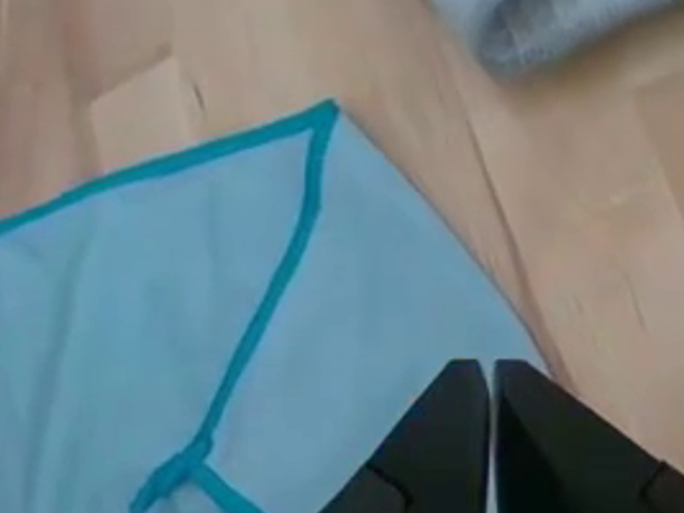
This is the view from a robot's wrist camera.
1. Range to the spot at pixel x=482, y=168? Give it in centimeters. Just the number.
24.8
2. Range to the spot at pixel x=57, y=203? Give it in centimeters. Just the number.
31.6
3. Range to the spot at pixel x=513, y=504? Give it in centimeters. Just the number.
8.9
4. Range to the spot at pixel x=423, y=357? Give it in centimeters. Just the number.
24.5
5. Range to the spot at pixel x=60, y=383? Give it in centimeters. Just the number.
30.2
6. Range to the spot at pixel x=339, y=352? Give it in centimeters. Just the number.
25.7
